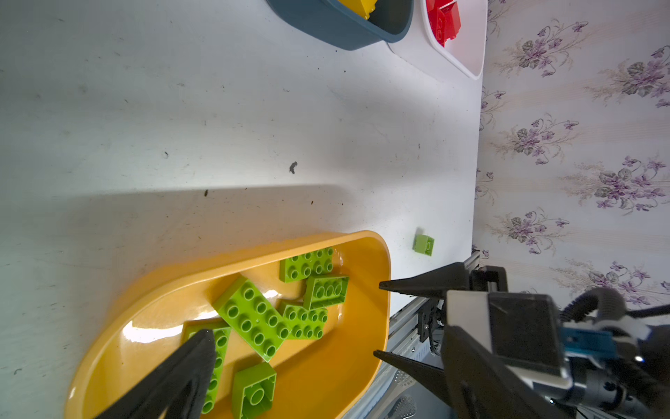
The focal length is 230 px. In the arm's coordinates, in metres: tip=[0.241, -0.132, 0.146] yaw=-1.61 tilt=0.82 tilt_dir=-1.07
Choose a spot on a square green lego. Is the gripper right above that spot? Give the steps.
Square green lego: at (243, 306)
Spot straight below the gripper: (219, 261)
Gap right in the picture ≈ 0.010 m
Gap up in the picture ≈ -0.034 m
Picture right, in the arm's axes = (cos(yaw), sin(yaw)) = (cos(-1.61), sin(-1.61)) = (-0.039, -0.999)
Picture up, in the arm's axes = (-sin(yaw), cos(yaw)) = (0.999, -0.039)
Move = gap right × picture right + gap up × picture up = 0.010 × (-0.039, -0.999) + (-0.034) × (0.999, -0.039) = (-0.034, -0.009) m
New position = tip + move = (0.241, -0.132) + (-0.034, -0.009) = (0.207, -0.141) m
Distance to move = √((-0.034)² + (-0.009)²) = 0.035 m
Lined up (within 0.02 m)? 0.035 ≥ 0.02, so no
